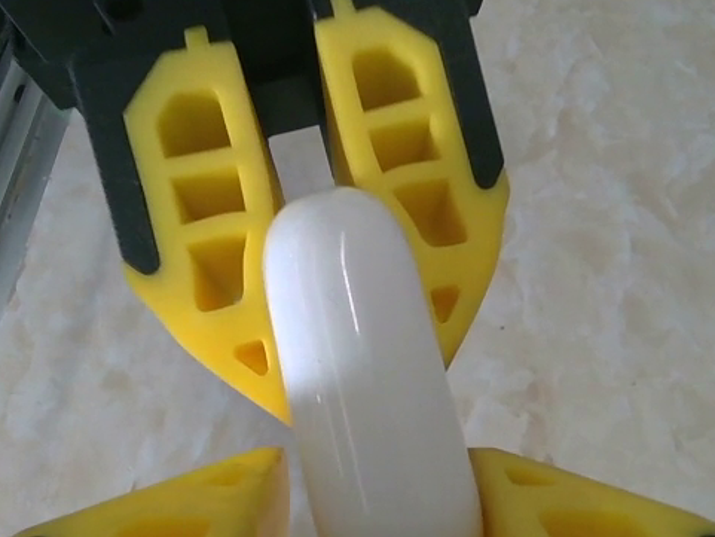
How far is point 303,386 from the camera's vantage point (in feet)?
0.26

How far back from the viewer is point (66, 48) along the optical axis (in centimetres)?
11.0

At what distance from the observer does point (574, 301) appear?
0.32 m

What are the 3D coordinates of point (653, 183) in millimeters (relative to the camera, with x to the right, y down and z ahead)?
(183, -52, 353)

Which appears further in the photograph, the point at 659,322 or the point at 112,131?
the point at 659,322

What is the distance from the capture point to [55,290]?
308mm

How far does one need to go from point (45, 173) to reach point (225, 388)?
6.66 inches

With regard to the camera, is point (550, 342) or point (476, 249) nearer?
point (476, 249)

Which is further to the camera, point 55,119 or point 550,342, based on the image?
point 55,119

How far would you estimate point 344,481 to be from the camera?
7.3 centimetres

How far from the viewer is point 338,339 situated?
7.8cm

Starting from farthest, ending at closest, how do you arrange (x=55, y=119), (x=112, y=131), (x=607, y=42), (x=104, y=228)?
1. (x=607, y=42)
2. (x=55, y=119)
3. (x=104, y=228)
4. (x=112, y=131)

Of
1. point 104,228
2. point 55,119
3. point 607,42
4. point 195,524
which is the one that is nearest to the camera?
point 195,524

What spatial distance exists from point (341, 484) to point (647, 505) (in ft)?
0.12

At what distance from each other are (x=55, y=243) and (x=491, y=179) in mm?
290

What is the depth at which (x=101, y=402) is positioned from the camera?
28.7 centimetres

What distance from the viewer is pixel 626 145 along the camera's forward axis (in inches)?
14.34

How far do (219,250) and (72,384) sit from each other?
0.23m

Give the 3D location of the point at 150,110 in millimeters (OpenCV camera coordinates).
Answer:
(-33, -25, 92)

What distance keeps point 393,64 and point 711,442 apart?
287 millimetres

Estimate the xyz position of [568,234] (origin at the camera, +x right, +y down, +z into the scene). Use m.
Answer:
(0.123, -0.020, 0.336)

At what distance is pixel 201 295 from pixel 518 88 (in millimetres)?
336

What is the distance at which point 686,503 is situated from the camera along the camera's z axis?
0.28m
